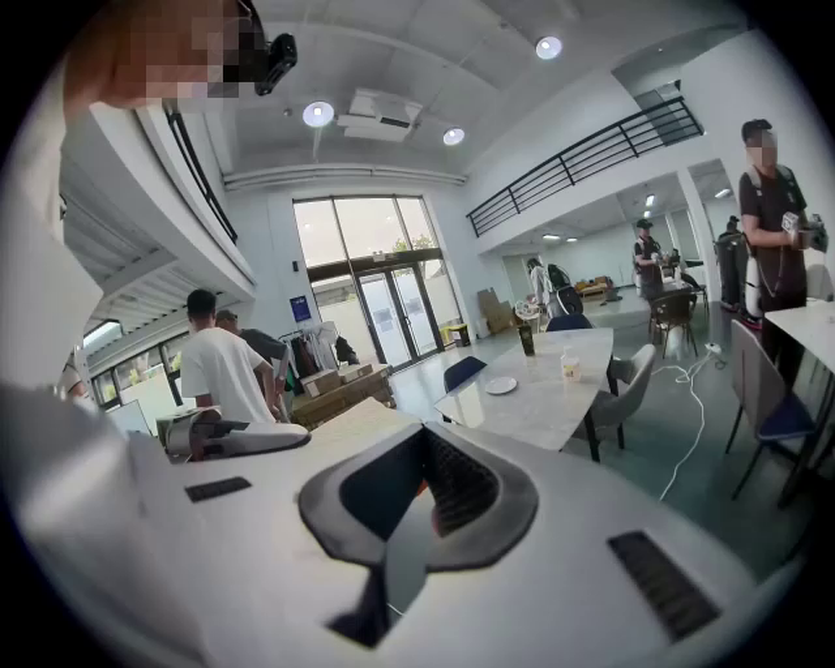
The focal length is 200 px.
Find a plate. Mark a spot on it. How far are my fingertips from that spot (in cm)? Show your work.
Where the fingertips would meet: at (409, 422), depth ≈ 10.7 cm
Plate: at (500, 386), depth ≈ 88.4 cm
Forward = object depth − fingertip depth = 88.4 − 10.7 = 77.7 cm
Right of the fingertips ≈ 38.1 cm
Down from the fingertips ≈ 21.7 cm
Straight-line distance = √(forward² + right² + down²) = √(77.7² + 38.1² + 21.7²) = 89.2 cm
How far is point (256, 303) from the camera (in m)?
2.809
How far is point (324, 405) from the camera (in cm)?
221.4
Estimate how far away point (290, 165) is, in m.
2.802
